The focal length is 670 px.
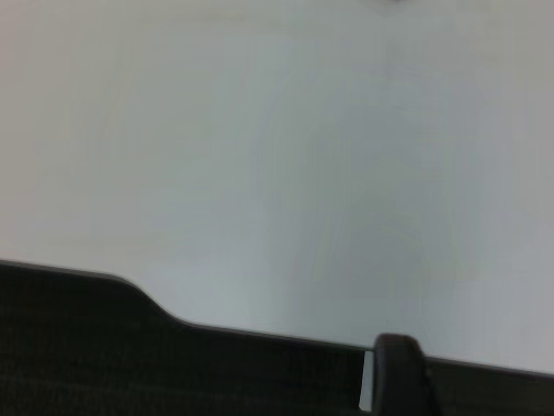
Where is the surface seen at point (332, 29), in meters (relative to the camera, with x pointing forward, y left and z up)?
(0.522, -0.044, 0.140)

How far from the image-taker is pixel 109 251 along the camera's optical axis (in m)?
0.46

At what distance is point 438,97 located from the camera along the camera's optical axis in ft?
1.68

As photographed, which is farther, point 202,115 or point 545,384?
point 202,115

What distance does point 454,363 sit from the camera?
44.9cm

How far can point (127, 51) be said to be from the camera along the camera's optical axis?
50.3 centimetres

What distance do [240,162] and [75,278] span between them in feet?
0.46

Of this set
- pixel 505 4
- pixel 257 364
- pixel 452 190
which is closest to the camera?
pixel 257 364

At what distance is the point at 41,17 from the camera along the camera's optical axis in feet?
1.66

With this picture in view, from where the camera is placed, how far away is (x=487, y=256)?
0.47m

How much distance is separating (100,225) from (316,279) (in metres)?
0.15

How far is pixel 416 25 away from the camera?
52.8 centimetres

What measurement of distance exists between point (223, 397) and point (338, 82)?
0.24 m

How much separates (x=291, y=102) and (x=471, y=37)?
0.510ft

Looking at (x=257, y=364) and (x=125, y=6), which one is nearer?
(x=257, y=364)

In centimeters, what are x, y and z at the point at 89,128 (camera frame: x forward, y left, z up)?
(48.2, 13.5, 5.7)

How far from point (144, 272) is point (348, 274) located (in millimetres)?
140

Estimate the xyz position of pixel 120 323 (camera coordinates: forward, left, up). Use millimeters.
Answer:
(438, 102, -75)

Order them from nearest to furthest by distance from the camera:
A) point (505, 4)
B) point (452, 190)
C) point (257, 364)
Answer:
point (257, 364) < point (452, 190) < point (505, 4)

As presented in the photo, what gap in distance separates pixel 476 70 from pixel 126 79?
0.27 metres

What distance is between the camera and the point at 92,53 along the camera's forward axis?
0.50m

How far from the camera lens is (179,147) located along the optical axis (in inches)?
18.99

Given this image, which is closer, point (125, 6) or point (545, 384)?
point (545, 384)
